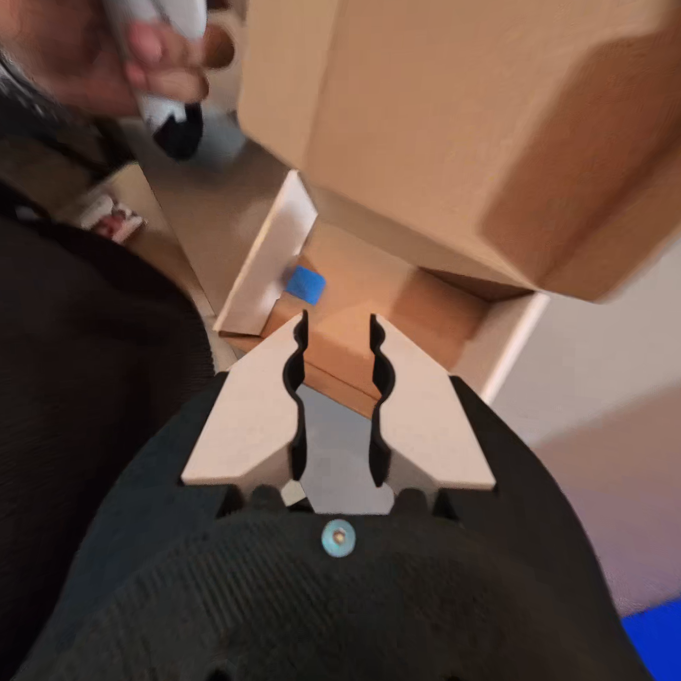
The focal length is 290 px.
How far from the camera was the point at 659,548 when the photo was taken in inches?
7.98

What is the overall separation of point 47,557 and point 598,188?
33.4 centimetres

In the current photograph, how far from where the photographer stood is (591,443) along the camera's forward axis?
0.20 metres

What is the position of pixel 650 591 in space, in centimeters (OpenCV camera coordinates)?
(22.1, 17.9, 20.4)

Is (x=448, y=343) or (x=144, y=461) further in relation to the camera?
(x=448, y=343)

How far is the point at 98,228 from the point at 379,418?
380 millimetres

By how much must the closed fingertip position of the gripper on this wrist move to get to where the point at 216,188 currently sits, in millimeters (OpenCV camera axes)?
(-96, -103, 68)

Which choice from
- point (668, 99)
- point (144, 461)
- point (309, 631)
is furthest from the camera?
point (668, 99)

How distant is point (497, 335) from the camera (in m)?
0.16

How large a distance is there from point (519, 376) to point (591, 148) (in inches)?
5.78

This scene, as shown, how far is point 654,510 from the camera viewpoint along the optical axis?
0.20 meters

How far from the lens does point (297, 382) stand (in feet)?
0.36

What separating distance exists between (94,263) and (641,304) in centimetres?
43.6

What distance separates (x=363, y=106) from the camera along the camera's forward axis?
12.0cm

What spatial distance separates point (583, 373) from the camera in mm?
204

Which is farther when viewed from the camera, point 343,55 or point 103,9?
point 103,9

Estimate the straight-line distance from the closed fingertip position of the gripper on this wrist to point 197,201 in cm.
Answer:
16.1

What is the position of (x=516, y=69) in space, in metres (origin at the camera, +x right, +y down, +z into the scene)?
(0.062, -0.095, 0.100)

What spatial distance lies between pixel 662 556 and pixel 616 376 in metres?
0.13

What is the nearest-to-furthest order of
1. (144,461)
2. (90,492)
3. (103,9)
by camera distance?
(144,461) < (103,9) < (90,492)

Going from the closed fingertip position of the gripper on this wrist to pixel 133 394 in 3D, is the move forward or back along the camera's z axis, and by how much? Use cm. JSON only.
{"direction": "forward", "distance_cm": 8.0}

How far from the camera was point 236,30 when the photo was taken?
212 millimetres

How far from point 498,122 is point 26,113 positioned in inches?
10.83

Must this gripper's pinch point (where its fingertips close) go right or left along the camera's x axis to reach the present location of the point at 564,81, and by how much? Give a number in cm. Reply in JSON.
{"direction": "right", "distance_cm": 7.6}

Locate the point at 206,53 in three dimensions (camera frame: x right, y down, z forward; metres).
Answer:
(-0.073, -0.156, 0.156)

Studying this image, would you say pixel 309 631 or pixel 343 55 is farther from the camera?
pixel 343 55

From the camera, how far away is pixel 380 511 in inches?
8.56
